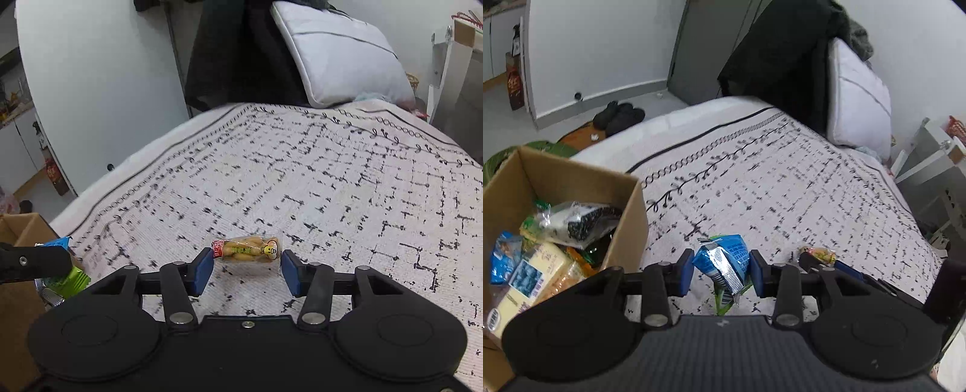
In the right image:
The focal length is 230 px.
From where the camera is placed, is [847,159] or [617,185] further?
[847,159]

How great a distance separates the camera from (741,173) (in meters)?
0.324

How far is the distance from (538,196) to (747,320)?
0.253m

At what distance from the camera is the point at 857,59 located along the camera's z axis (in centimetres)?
43.1

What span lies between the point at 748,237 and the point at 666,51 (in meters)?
1.384

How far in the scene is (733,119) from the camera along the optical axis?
41.9cm

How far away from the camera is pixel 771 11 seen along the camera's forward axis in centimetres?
39.2

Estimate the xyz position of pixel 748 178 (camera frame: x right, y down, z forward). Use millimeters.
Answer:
(39, -32, 323)

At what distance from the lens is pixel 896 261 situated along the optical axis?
0.978 feet

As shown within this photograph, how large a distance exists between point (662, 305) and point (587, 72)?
1278 millimetres

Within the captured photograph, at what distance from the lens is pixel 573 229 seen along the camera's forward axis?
148 mm

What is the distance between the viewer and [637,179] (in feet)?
0.544

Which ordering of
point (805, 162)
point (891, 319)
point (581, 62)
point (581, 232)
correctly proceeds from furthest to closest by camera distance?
point (581, 62) → point (805, 162) → point (581, 232) → point (891, 319)

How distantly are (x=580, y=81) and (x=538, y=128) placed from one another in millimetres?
334

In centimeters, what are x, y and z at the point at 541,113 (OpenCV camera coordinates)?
(-93.6, -45.4, 81.2)

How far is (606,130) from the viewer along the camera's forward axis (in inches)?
36.93

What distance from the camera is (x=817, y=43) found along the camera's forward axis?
1.236 ft

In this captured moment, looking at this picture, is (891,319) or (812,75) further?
(812,75)

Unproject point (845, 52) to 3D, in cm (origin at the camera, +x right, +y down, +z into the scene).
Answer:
(30.6, -36.8, 40.5)

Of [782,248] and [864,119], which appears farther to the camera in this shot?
[864,119]

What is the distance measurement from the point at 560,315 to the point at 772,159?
1.202 ft

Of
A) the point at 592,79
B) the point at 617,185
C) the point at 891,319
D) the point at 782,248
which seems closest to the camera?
the point at 891,319

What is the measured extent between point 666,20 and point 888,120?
124.4cm
